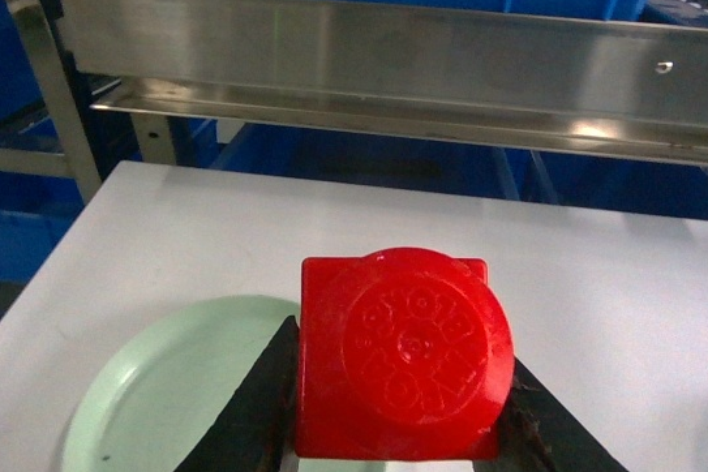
<question>is the red block thinner than 5.7 centimetres across</question>
<answer>yes</answer>
<question>If you stretched a string from the green plate straight to the red block, how long would it be?</question>
<answer>28.9 centimetres</answer>
<question>How far into the scene is the red block, counting from the camera?</question>
<answer>7.4 centimetres</answer>
